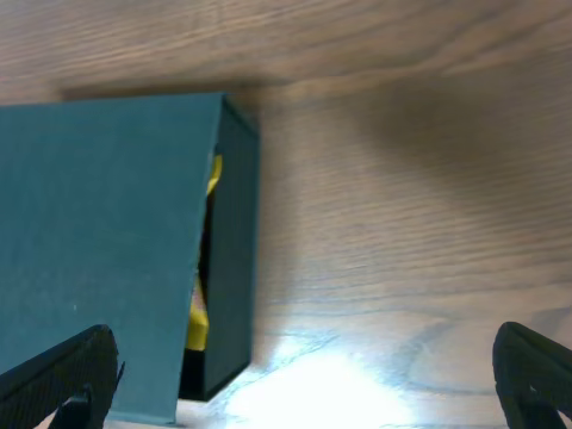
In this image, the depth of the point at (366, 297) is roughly 28.2 centimetres.
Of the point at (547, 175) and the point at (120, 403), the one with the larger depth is the point at (547, 175).
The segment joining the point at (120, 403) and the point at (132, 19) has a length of 32.1 centimetres.
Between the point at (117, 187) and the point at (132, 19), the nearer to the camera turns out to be the point at (117, 187).
